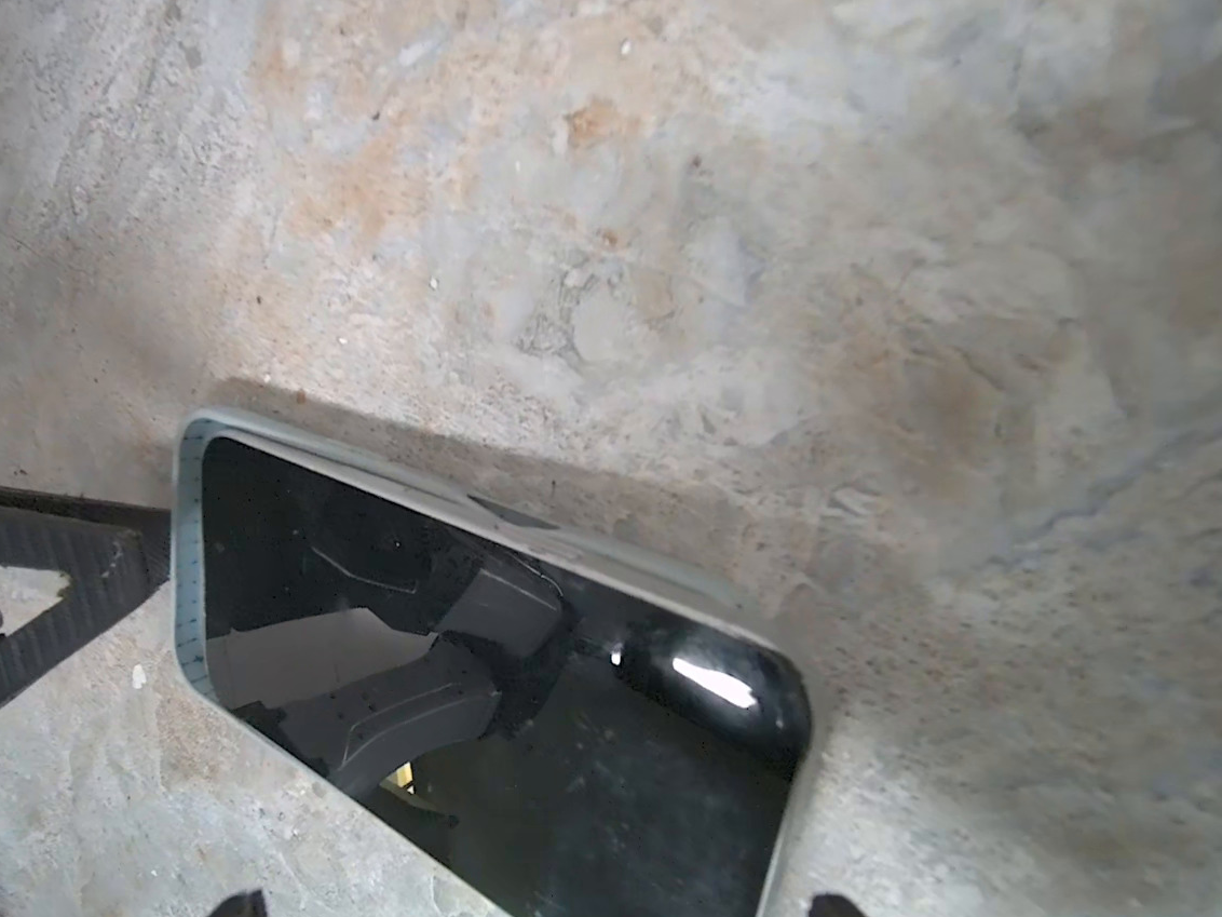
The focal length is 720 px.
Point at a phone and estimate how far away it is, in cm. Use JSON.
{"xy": [546, 697], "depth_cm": 12.7}
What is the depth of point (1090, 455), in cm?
9.7
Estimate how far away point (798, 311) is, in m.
0.113
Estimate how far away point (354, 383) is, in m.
0.165
